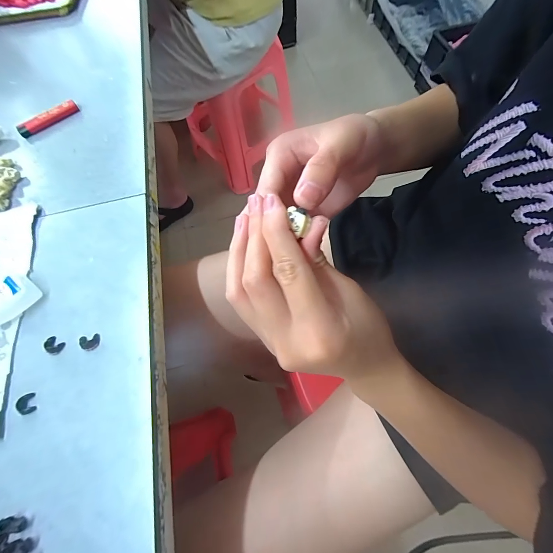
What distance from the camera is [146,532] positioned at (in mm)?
199

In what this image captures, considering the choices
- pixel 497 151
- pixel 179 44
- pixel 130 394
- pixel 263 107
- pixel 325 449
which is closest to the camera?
pixel 497 151

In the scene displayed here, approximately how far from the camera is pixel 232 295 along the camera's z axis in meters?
0.164

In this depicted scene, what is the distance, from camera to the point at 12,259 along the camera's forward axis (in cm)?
29.3

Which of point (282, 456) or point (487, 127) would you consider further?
point (282, 456)

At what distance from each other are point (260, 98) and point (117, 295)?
3.289 feet

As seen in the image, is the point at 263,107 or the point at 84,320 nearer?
the point at 84,320

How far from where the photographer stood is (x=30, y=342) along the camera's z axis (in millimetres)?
258

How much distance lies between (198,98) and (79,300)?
2.630 feet

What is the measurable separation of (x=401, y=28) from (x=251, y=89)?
95.3cm

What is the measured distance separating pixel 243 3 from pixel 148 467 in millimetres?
967

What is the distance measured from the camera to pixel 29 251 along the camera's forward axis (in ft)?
0.972

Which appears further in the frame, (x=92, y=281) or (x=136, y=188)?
(x=136, y=188)

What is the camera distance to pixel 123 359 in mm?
248

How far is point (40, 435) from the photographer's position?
22.6 centimetres

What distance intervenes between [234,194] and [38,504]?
1.146 m

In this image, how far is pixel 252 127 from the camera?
3.599 ft

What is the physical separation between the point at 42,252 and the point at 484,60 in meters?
0.469

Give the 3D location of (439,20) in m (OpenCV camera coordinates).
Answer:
(0.857, -1.352, 1.526)

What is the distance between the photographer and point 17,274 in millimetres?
283

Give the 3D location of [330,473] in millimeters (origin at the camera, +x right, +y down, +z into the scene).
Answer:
(53, 195, 286)

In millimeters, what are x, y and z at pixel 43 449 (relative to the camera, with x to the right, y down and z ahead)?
(-183, 136, 222)

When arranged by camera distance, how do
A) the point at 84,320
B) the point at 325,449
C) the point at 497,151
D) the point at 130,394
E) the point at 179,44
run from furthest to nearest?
the point at 179,44, the point at 325,449, the point at 84,320, the point at 130,394, the point at 497,151
